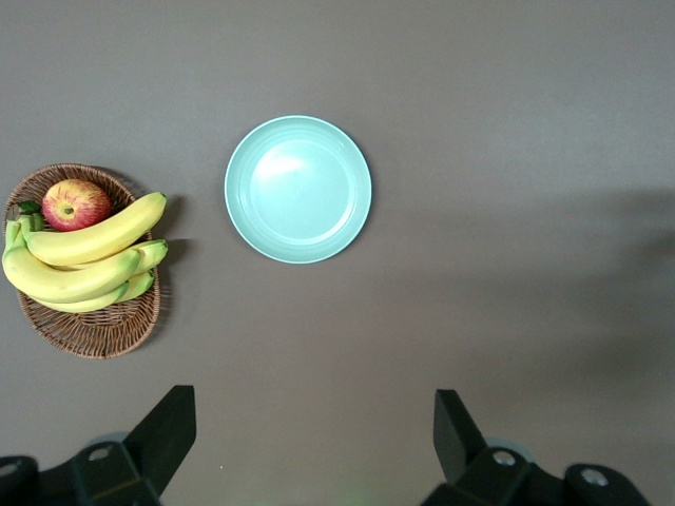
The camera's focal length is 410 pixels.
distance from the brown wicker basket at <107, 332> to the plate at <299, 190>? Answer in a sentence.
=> The segment joining the brown wicker basket at <107, 332> and the plate at <299, 190> has a length of 359 millimetres.
